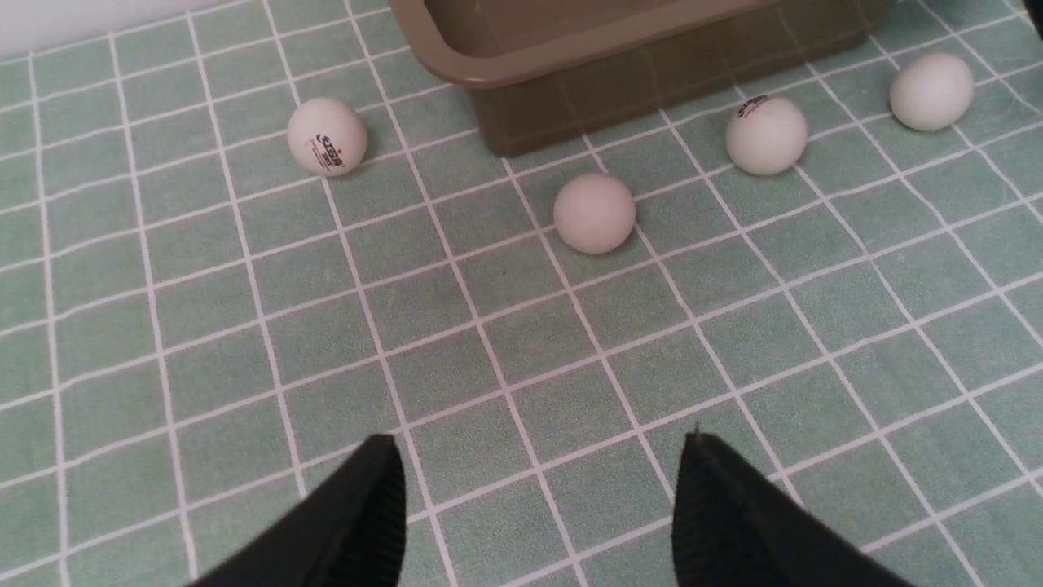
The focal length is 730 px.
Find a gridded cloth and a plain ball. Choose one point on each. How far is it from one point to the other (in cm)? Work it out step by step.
Gridded cloth: pixel (258, 312), depth ~ 35.7 cm
Plain ball: pixel (596, 209), depth ~ 34.6 cm
Gap in the image plane ~ 17.0 cm
Depth gap = 35.7 - 34.6 = 1.1 cm
Distance = sqrt(gap in the image plane**2 + depth gap**2) = sqrt(17.0**2 + 1.1**2) = 17.0 cm
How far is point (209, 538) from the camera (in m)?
0.30
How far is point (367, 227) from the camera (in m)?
0.38
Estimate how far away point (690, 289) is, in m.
0.36
